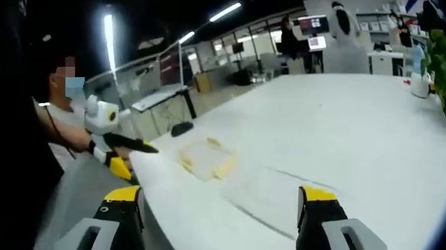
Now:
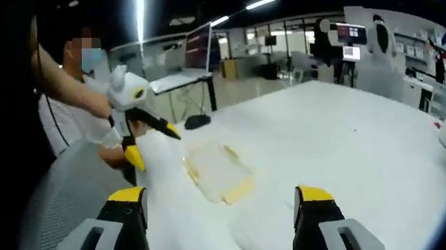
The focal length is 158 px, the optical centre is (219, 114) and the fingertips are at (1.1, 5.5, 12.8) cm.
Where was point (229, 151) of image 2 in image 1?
[212, 142]
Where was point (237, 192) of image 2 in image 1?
[224, 169]
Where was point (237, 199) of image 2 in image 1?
[226, 174]
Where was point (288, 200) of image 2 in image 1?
[268, 166]
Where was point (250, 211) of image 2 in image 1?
[238, 179]
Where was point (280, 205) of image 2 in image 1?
[262, 170]
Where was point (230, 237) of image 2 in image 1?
[224, 201]
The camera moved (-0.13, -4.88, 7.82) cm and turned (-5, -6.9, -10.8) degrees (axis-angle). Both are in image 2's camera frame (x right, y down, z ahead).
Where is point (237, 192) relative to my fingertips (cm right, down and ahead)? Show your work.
Same point in image 1: (224, 169)
Lens distortion: too large to triangulate
Estimated depth ≈ 26.7 cm
Right of the camera ≈ 3.3 cm
Down from the camera ≈ 14.5 cm
Offset = (right, down, depth) - fingertips = (3.3, 14.5, 26.7) - (1.1, 5.5, 12.8) = (2.2, 9.0, 13.9) cm
Between the fingers? no
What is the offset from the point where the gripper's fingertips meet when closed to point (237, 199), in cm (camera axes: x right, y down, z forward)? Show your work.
Same point in image 1: (226, 174)
Lens distortion: too large to triangulate
Estimated depth ≈ 25.1 cm
Right of the camera ≈ 3.2 cm
Down from the camera ≈ 15.2 cm
Offset = (right, down, depth) - fingertips = (3.2, 15.2, 25.1) - (1.1, 5.5, 12.8) = (2.1, 9.7, 12.3) cm
Between the fingers? no
